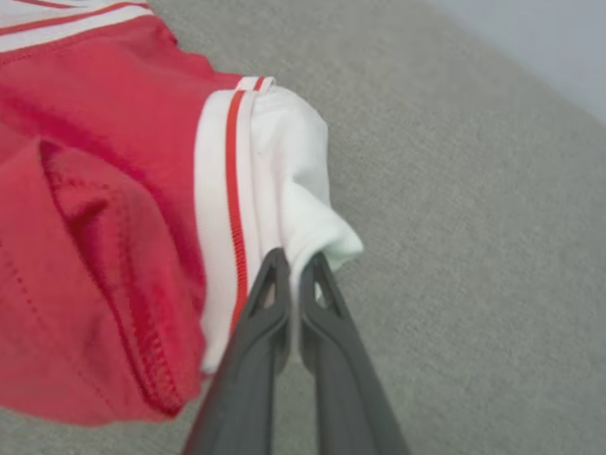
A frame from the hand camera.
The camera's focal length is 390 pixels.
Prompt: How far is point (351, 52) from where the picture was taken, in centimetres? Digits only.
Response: 24.1

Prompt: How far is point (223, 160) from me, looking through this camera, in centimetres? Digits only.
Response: 15.1

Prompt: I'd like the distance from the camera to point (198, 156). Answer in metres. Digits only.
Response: 0.155

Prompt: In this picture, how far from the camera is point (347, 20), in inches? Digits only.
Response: 9.9

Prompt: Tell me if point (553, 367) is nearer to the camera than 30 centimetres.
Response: Yes.

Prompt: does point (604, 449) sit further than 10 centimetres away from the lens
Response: Yes.

